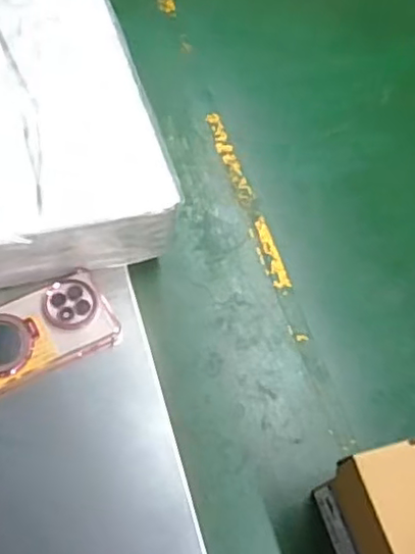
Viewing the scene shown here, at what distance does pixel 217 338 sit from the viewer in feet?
2.14

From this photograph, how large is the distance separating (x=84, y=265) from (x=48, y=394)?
0.13 metres

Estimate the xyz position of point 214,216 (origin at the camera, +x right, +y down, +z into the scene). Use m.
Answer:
(0.004, -0.067, 0.712)

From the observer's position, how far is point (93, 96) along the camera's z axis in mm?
634

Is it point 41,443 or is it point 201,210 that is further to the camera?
point 201,210

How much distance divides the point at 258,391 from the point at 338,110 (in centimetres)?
38.2

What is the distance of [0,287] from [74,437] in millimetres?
164

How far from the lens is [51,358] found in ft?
1.87

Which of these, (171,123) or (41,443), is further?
(171,123)

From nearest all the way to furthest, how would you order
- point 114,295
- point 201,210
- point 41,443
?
point 41,443
point 114,295
point 201,210

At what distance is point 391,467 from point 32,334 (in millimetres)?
313

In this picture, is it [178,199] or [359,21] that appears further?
[359,21]

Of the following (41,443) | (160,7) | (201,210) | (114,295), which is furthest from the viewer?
(160,7)

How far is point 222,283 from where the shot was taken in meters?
0.68

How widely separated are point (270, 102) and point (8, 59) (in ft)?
1.09

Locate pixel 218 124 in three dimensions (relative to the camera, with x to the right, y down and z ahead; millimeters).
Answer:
(9, -183, 770)

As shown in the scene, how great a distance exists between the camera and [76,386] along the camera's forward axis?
56.3cm

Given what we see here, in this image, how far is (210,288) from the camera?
675mm

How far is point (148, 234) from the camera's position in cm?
61.7

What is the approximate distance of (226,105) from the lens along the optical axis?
791 mm

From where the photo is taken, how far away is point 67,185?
1.881ft

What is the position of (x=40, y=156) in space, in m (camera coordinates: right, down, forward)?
(-0.159, -0.113, 0.582)

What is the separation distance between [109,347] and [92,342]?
17 millimetres
